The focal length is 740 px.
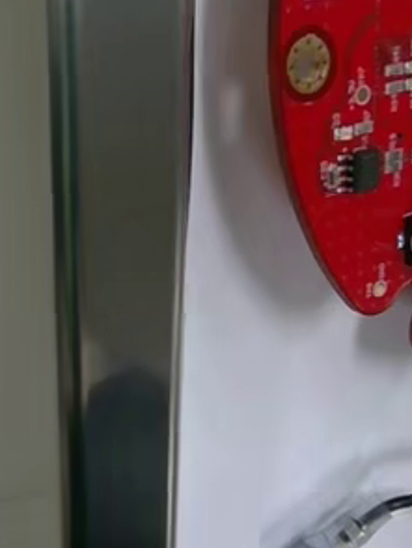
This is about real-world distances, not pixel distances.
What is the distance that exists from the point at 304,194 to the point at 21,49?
48mm

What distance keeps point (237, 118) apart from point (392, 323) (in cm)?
5.2

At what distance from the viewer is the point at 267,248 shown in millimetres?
128

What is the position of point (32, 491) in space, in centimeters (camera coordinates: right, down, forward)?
(-3.0, 3.7, 12.2)

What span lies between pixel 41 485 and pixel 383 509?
0.237 feet

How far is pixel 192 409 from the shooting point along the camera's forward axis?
5.14 inches

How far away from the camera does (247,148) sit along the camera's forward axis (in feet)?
0.40

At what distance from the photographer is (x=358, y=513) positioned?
0.505ft

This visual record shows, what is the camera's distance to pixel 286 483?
144mm

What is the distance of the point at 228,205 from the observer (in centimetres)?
12.2

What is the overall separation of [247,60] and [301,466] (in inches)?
3.02

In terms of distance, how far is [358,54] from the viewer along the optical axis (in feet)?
0.38

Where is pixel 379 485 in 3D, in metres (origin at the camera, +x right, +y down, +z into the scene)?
(0.035, 0.044, 0.154)

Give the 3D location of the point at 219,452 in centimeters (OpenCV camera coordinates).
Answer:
(0.2, 3.3, 13.6)

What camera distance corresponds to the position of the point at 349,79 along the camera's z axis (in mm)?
117

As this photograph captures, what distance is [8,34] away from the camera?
10.1cm
